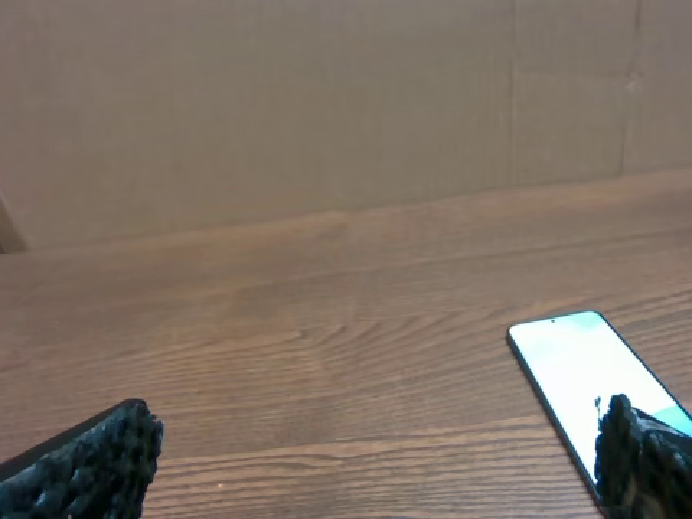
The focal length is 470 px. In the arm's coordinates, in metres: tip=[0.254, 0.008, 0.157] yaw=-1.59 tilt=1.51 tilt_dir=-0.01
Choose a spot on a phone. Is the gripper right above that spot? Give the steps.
Phone: pixel (581, 365)
Spot straight below the gripper: below the picture
Gap right in the picture ~ 0.119 m
Gap up in the picture ~ 0.174 m
Picture right, in the arm's axes = (cos(yaw), sin(yaw)) = (cos(-1.59), sin(-1.59)) = (-0.019, -1.000)
Picture up, in the arm's axes = (-sin(yaw), cos(yaw)) = (1.000, -0.019)
Move = gap right * picture right + gap up * picture up = 0.119 * (-0.019, -1.000) + 0.174 * (1.000, -0.019) = (0.172, -0.122) m
Target = tip + move = (0.254, 0.008) + (0.172, -0.122) = (0.426, -0.114) m
Length of the move = sqrt(0.172**2 + (-0.122)**2) = 0.211 m
Lined up (within 0.02 m)? 0.211 >= 0.02, so no
